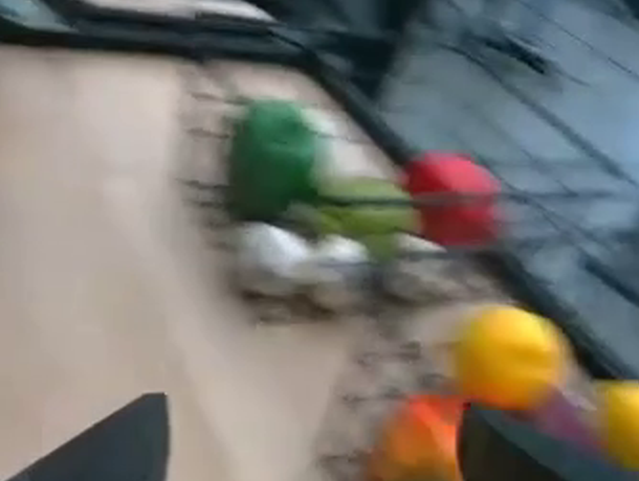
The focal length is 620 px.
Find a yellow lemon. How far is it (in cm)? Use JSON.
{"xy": [513, 351], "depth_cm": 28.8}
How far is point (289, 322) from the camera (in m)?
0.418
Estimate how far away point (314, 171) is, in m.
0.453
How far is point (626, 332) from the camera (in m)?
2.181
